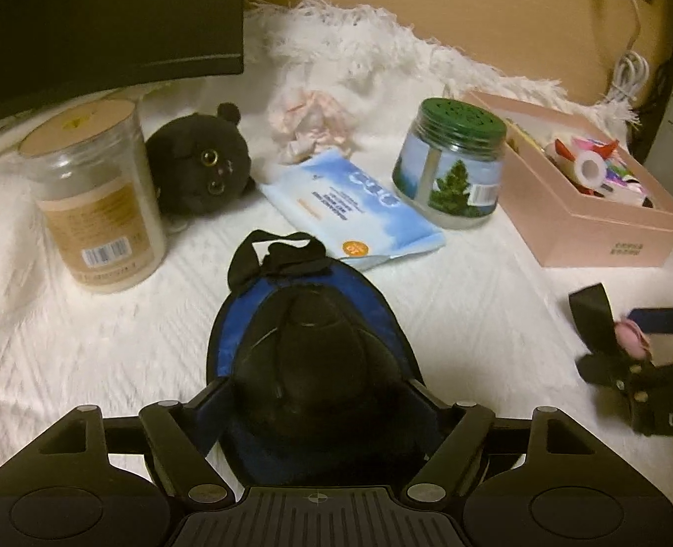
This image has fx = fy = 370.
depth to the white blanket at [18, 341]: 16.4cm
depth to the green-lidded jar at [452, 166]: 23.5cm
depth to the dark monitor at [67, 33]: 21.0cm
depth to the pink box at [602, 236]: 24.0cm
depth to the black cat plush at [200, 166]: 22.1cm
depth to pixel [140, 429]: 8.0cm
